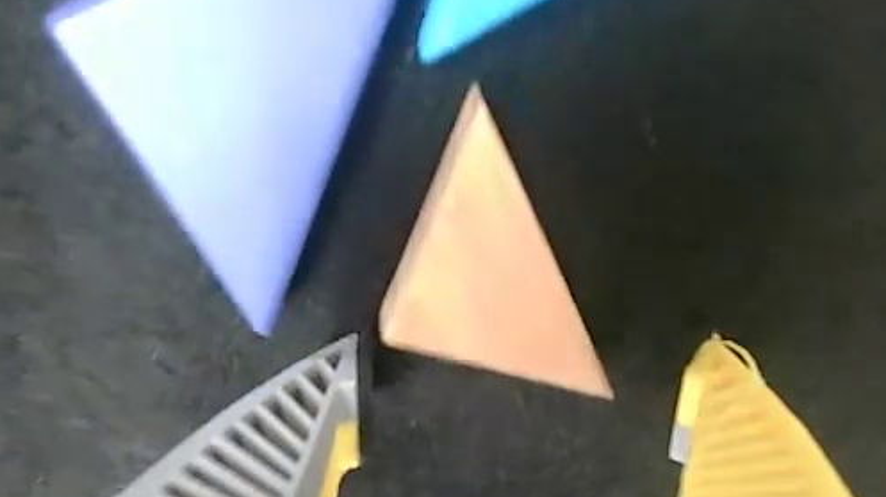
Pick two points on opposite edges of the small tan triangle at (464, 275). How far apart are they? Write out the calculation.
True span: about 2.5 cm
Edge pixels: (379, 313), (545, 240)
Span in pixels = sqrt((545 - 379)^2 + (313 - 240)^2) = 181 px
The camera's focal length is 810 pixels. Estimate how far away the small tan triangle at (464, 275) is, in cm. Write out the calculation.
Distance from the camera = focal length * true span / span in pixels = 810 * 2.5 / 181 = 11.2 cm
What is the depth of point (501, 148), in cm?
9.9
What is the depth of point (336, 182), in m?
0.104
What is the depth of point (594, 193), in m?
0.104
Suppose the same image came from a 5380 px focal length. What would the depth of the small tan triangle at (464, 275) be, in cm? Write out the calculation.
Distance from the camera = focal length * true span / span in pixels = 5380 * 2.5 / 181 = 74.3 cm
